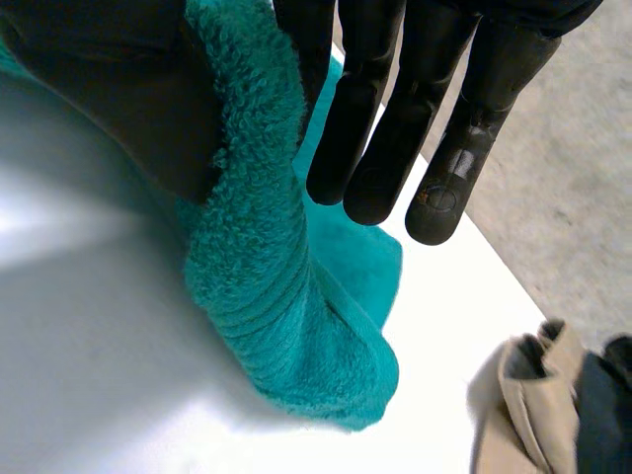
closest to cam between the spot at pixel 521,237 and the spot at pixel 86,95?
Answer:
The spot at pixel 86,95.
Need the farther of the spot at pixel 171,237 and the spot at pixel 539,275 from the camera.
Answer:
The spot at pixel 539,275.
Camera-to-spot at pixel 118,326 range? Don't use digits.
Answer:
Fourteen centimetres.
